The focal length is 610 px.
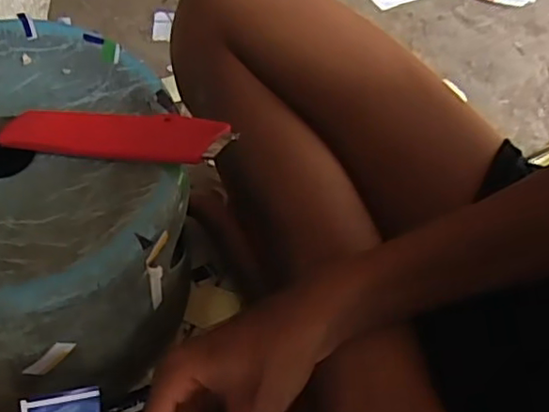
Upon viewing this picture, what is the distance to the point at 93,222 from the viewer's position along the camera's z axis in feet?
1.08

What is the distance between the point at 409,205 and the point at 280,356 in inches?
6.25

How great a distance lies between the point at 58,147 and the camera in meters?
0.35

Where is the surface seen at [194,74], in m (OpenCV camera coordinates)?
(-0.064, -0.102, 0.476)

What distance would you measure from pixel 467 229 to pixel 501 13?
60.9cm

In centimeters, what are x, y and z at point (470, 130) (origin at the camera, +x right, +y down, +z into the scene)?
(13.0, -5.1, 46.2)

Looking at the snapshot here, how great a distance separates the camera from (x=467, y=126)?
0.46 meters

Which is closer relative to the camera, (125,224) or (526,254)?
(125,224)

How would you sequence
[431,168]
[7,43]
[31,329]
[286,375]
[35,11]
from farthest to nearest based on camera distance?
[35,11] > [431,168] > [7,43] > [286,375] > [31,329]

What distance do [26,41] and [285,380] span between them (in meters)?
0.28

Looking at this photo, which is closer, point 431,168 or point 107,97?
point 107,97

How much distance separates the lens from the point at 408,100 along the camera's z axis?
18.26 inches

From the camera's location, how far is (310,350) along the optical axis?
356 mm

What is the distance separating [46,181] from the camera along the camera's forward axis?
1.131 feet

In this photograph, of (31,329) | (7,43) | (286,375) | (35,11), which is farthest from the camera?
(35,11)

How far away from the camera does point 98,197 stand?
34.2 cm

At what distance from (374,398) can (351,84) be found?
0.22 metres

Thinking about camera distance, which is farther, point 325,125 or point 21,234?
point 325,125

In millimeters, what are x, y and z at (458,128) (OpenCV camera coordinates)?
(122, -53, 462)

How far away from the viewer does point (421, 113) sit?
463 millimetres

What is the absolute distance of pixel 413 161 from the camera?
0.46 metres

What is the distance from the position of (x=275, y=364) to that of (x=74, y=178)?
0.16 metres
